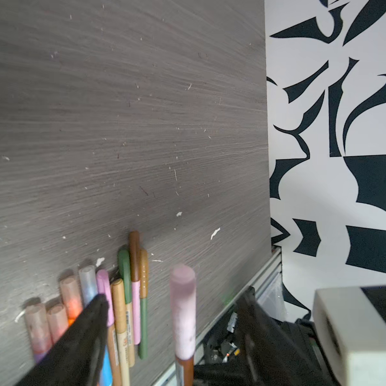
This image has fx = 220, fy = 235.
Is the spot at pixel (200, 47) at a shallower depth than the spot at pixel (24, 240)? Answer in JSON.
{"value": false}

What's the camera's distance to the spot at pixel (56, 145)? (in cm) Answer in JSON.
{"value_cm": 19.2}

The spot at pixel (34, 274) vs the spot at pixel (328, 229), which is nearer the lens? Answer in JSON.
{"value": "spot at pixel (34, 274)"}

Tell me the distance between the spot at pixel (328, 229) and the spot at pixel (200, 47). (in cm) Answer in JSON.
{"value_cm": 54.3}

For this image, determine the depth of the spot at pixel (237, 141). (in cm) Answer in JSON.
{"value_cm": 47.9}

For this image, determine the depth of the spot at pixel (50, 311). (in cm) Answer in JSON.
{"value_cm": 19.2}

